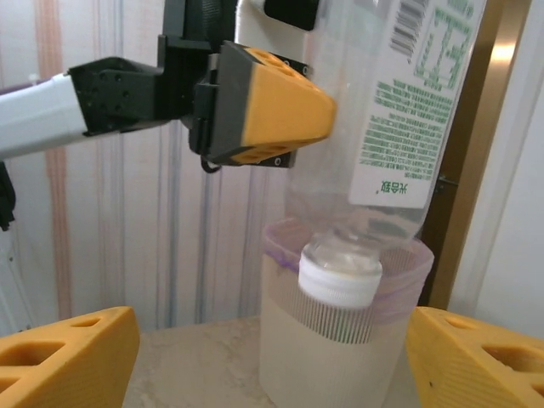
1. Give me the difference in range between the spot at pixel [68, 311] and the spot at pixel [342, 387], the first being farther.
27 centimeters
2. Give me the difference in range between the spot at pixel [456, 272] and the beige pink-lined bin at [340, 374], the first being farther.
35 centimeters
3. Give me the difference in range between the spot at pixel [148, 46] and the spot at pixel [346, 287], the first being farther.
45 centimeters
4. From the camera's point of view, is the spot at pixel [224, 348] more than 30 centimeters away? (Y/N)
Y
5. What distance separates the beige pink-lined bin at [340, 374] from the spot at pixel [342, 387]?
2 centimeters
6. Looking at this photo, what's the depth of the spot at pixel [167, 368]?
65 centimeters
